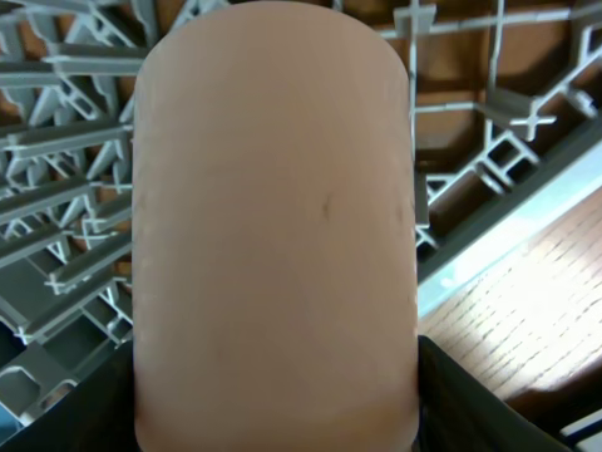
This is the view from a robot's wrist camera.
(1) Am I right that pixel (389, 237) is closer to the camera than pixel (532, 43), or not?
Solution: Yes.
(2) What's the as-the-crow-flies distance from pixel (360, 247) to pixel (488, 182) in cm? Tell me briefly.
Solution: approx 17.1 cm
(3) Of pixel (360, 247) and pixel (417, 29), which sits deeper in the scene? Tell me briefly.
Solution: Pixel (417, 29), I'd say.
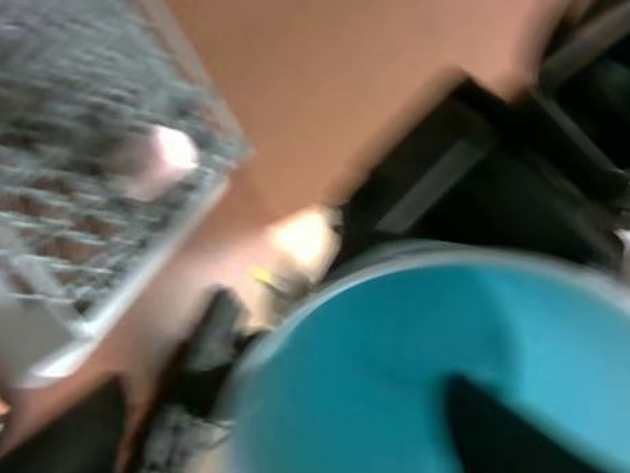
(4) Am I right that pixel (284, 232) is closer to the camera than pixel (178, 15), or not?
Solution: No.
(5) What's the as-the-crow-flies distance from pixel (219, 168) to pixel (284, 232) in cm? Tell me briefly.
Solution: approx 30.0 cm
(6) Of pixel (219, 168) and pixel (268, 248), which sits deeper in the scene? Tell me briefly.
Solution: Pixel (268, 248), I'd say.
